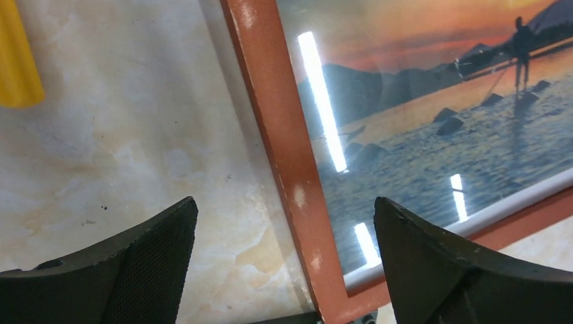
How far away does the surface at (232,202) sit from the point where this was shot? 18.2 cm or so.
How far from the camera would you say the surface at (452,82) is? It's about 19.4 cm away.
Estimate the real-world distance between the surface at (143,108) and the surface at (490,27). I get 20.2 cm.
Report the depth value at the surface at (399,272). Approximately 11.4 cm.
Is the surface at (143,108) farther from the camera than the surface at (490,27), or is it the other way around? The surface at (490,27), by depth.
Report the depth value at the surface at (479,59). Maybe 19.3 cm.
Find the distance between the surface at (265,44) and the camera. It's 14.6 cm away.
